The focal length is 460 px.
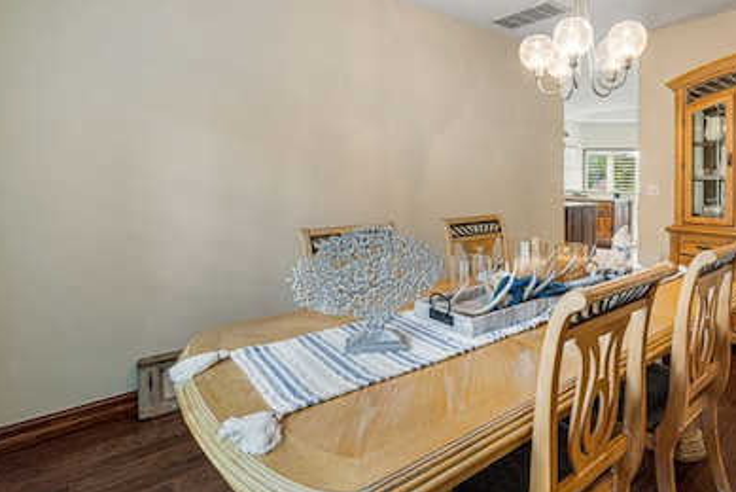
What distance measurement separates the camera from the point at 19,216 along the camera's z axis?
8.01 feet

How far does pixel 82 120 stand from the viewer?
2.49 metres

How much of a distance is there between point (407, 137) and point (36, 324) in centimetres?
245

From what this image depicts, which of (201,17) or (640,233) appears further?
(640,233)

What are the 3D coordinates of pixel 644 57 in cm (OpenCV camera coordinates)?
(257, -175, 373)

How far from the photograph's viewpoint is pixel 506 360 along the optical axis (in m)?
1.35

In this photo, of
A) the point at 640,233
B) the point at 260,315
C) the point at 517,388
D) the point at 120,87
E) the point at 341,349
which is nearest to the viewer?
the point at 517,388

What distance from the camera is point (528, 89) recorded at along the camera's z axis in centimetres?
433

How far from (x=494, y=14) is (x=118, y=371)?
11.6 feet

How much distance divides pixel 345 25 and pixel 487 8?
1.20m

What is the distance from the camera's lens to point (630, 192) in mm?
9478

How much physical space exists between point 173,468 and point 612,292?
6.87ft

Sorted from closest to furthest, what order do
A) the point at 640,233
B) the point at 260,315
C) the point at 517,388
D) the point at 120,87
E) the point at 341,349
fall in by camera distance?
the point at 517,388
the point at 341,349
the point at 120,87
the point at 260,315
the point at 640,233

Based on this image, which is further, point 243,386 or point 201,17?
point 201,17

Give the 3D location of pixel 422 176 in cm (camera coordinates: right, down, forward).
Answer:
(48, -58, 371)

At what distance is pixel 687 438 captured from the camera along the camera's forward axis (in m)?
2.00

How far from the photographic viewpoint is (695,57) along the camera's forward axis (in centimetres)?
334

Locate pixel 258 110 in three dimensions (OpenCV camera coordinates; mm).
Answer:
(-644, -856, 2920)

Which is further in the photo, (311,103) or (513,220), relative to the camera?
(513,220)

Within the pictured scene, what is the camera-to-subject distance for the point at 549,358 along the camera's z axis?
3.21 ft

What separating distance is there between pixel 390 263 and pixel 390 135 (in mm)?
2263

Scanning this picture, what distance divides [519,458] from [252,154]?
2275 millimetres

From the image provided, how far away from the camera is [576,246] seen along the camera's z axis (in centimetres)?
220
